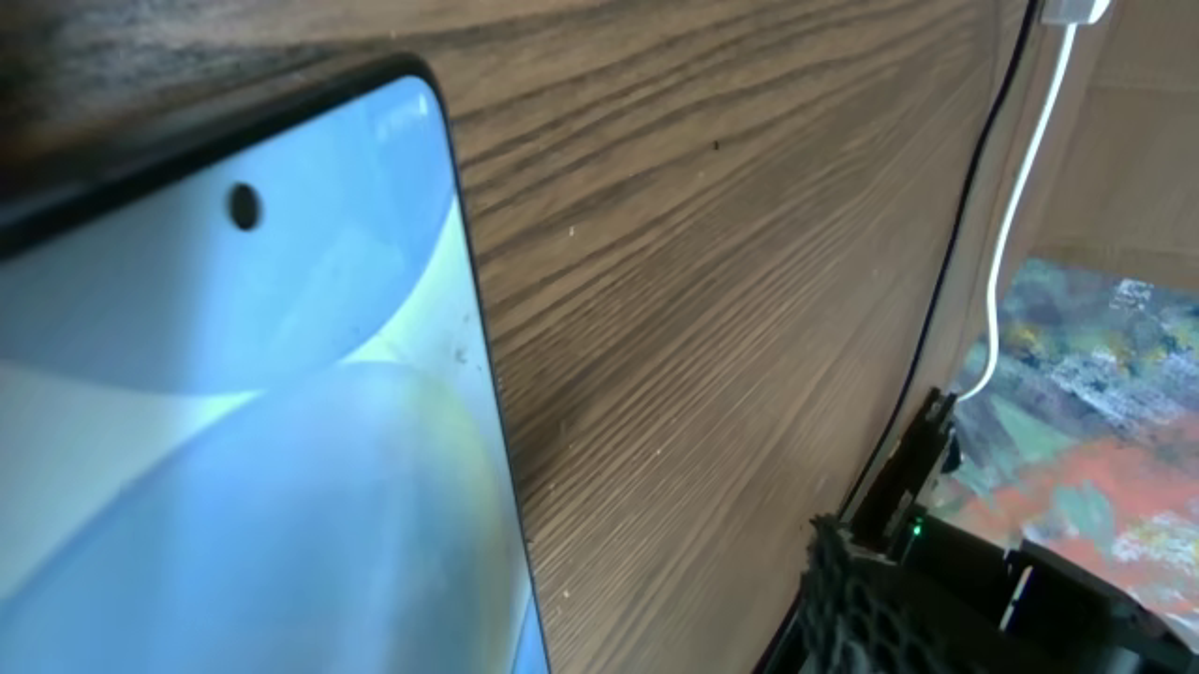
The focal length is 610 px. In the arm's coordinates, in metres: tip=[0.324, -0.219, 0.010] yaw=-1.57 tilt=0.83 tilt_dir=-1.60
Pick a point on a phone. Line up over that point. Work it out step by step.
Phone: pixel (259, 517)
Going straight down, the gripper lands at: (499, 484)
Offset right in the image ≈ -0.038 m
Offset up in the image ≈ 0.022 m (measured in the arm's xy plane; from this camera angle, the point appears below the landing spot)
Image right, in the arm's axes = (cos(yaw), sin(yaw)) = (cos(-1.57), sin(-1.57)) = (0.001, -1.000)
Image up, in the arm's axes = (-sin(yaw), cos(yaw)) = (1.000, 0.001)
Move = offset right * image right + offset up * image up = -0.038 * (0.001, -1.000) + 0.022 * (1.000, 0.001) = (0.022, 0.038) m
Target = tip + move = (0.324, -0.219) + (0.022, 0.038) = (0.346, -0.181) m
Length of the move = sqrt(0.022^2 + 0.038^2) = 0.044 m
Lined up before moving (within 0.02 m)? 0.044 >= 0.02, so no
